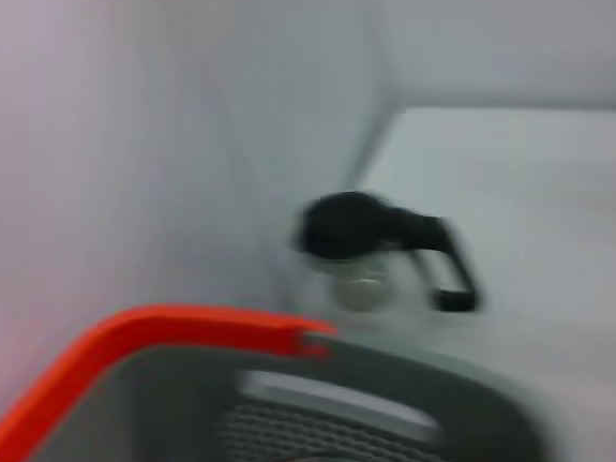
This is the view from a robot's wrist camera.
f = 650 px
### What is the depth separation between the surface at 43,215 and the surface at 551,121, the farther of the two? Round it. Spell it out.
Seventeen inches

### I'd like the distance from the camera to the surface at 48,193. Round it. Spell it out.
Thirteen inches

### What's the z-distance of the surface at 184,437 from the camera? Round it. Spell it out.
Sixteen inches

### Find the real distance, not the image one, between the surface at 48,193 and the surface at 551,121. Round it. Spell it out.
Twenty-four inches

### If I'm looking through this camera, how far away is the surface at 150,140? Round it. Spell it out.
Sixteen inches

### What is the depth value of the surface at 131,338? Round it. Spell it out.
Fourteen inches

### Along the viewing direction, how far away is the surface at 118,311? Round it. Spell it out.
Sixteen inches

### Work out how far the surface at 150,140 is from the surface at 131,338. Round it. Spell it out.
Five inches

